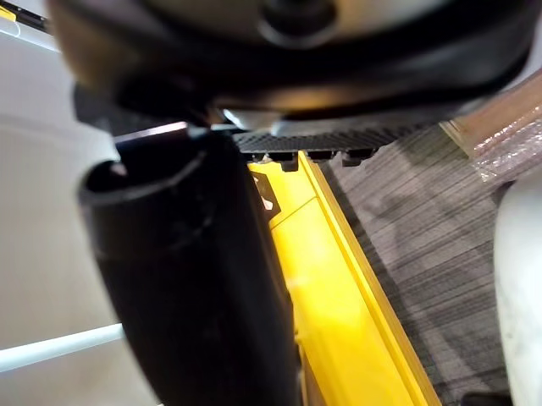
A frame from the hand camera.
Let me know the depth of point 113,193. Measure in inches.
1.5 in

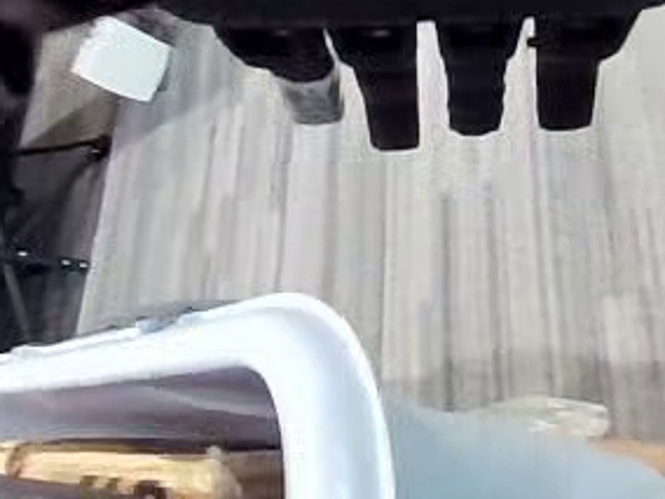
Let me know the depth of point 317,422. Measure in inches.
8.5 in

